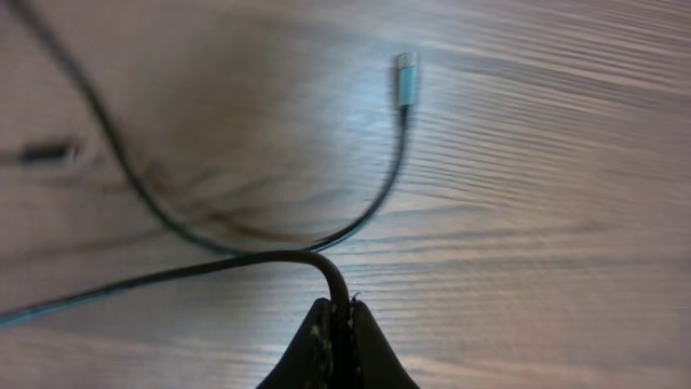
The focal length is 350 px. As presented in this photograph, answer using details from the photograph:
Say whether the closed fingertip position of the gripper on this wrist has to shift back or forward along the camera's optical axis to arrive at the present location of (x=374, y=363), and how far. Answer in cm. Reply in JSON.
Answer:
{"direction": "back", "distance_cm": 3.4}

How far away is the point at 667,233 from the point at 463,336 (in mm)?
171

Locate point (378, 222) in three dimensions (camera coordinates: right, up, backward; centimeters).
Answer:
(2.1, -1.8, -23.0)

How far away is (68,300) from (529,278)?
1.023 feet

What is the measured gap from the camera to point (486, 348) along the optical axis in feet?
0.876

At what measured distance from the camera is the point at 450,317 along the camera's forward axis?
0.839 feet

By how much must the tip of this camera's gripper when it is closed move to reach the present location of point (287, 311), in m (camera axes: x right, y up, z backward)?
(-0.039, -0.046, -0.144)

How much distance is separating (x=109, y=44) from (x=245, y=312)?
0.178 meters

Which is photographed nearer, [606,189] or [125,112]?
[125,112]

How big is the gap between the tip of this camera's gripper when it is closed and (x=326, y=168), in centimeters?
13.3

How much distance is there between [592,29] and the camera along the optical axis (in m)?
0.215

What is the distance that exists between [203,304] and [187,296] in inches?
0.45

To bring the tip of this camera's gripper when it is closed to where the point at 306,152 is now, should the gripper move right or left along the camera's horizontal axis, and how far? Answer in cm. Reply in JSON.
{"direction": "left", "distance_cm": 2.4}

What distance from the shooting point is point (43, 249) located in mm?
210

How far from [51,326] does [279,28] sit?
0.234 m

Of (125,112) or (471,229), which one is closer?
(125,112)

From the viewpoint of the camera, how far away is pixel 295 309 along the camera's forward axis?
0.239 m

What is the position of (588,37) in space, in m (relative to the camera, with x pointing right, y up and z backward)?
(0.151, 0.098, -0.216)

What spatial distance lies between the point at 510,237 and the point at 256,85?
0.640 ft

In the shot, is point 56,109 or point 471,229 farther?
point 471,229

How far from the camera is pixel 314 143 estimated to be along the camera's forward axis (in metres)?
0.213

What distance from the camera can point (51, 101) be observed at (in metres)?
0.190

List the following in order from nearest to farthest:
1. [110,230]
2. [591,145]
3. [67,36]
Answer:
[67,36]
[110,230]
[591,145]

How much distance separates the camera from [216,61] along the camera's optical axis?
195 millimetres

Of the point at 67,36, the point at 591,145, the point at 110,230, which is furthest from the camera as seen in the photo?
the point at 591,145

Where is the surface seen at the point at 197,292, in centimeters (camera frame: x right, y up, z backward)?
(-9.8, -6.3, -22.8)

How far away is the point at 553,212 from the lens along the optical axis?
24.4 centimetres
